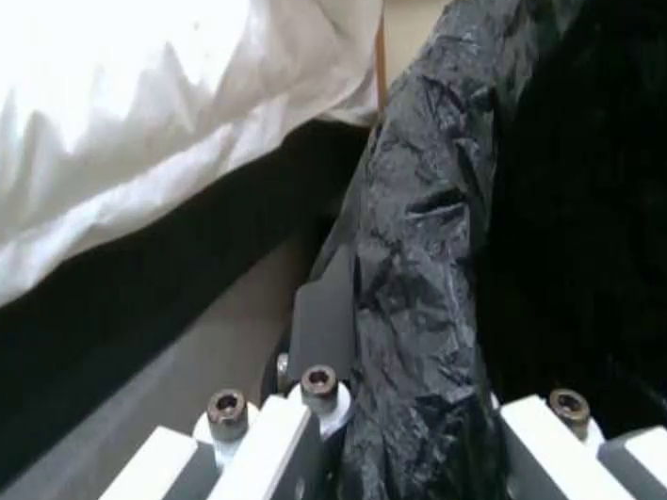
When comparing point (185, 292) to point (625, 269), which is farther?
point (185, 292)

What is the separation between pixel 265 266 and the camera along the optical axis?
0.681 metres

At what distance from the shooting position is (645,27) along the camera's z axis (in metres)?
0.151

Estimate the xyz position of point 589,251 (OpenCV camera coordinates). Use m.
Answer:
(0.110, 0.001, 0.198)

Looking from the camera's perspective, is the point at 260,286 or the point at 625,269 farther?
the point at 260,286

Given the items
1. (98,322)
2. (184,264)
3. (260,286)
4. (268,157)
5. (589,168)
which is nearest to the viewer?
(589,168)

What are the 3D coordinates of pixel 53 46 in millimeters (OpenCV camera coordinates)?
(-172, -93, 281)

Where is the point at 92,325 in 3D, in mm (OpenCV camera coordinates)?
(-193, 45, 365)

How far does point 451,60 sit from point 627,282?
134 millimetres

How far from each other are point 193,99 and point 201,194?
91mm

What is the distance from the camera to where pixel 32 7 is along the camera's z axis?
0.899ft

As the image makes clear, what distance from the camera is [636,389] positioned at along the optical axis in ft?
0.685

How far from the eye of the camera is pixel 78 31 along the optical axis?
0.296 metres

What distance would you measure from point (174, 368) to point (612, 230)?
400 mm

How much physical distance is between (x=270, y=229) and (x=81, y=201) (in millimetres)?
303

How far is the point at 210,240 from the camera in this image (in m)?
0.485

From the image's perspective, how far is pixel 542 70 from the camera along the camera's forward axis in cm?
13.7

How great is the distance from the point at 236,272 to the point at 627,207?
42.8 cm

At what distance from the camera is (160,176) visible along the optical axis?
0.370m

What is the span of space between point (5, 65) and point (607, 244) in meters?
0.317

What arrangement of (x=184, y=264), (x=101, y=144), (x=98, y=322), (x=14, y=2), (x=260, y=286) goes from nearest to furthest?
1. (x=14, y=2)
2. (x=101, y=144)
3. (x=98, y=322)
4. (x=184, y=264)
5. (x=260, y=286)

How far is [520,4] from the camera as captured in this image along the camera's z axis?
0.130 meters

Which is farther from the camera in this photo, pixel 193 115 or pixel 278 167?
pixel 278 167
